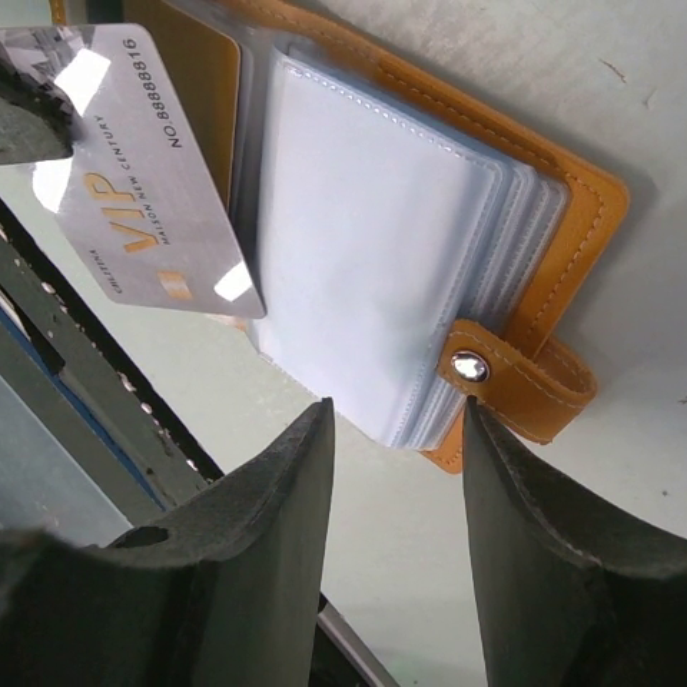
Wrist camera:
<question>If the robot turned its wrist camera as little as possible so that the card holder at (534,387) ended up dead centre, would it turn left or right?
(A) left
(B) right</question>
<answer>(B)</answer>
<question>If the photo were rotated 360 degrees, which side would the pale credit card at (130,196) end up on, left or right?
(A) right
(B) left</question>
<answer>(B)</answer>
